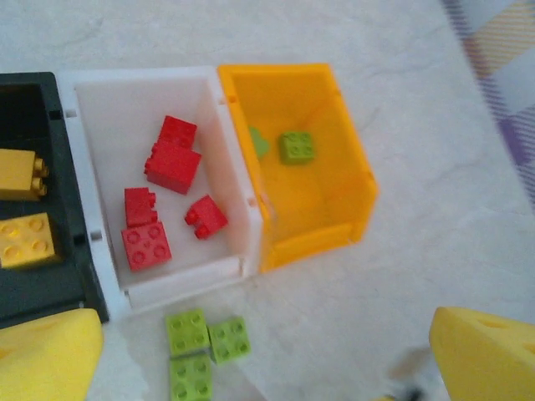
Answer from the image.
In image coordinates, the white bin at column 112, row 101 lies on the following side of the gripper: left.
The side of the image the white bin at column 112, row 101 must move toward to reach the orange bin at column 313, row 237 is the right.
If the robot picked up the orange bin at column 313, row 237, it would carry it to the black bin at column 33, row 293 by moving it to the left in the frame.
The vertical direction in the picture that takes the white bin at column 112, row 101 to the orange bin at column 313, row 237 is down.
